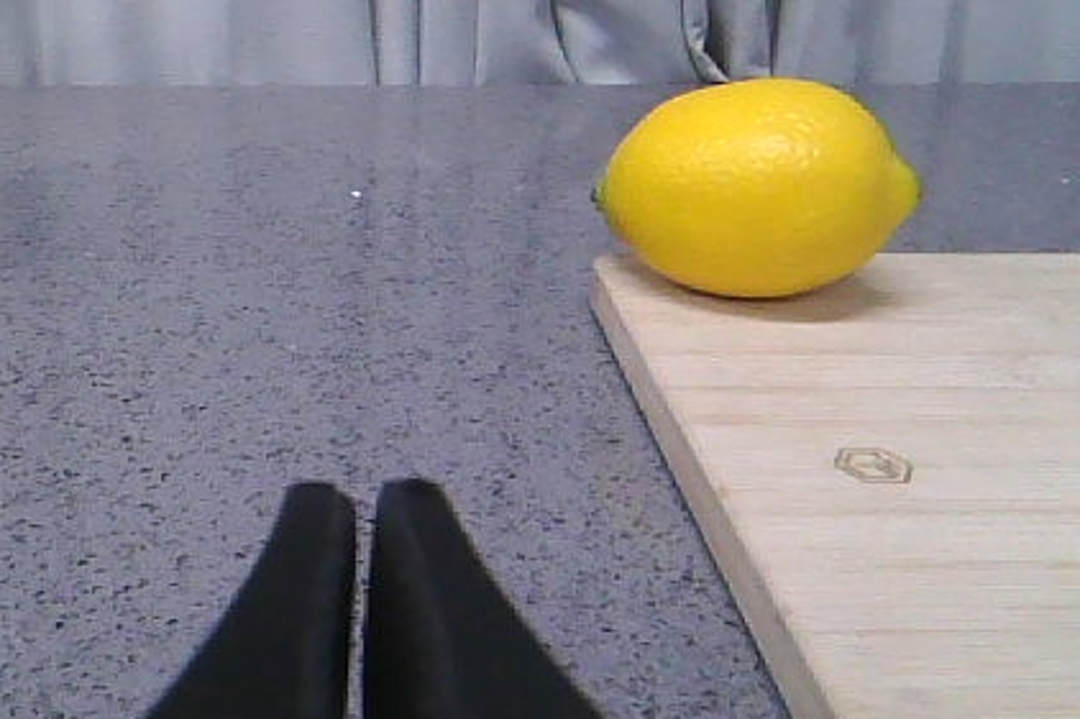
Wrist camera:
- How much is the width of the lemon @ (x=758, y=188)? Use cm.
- Around 7.4 cm across.
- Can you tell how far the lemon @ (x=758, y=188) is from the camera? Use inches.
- Depth: 14.1 in.
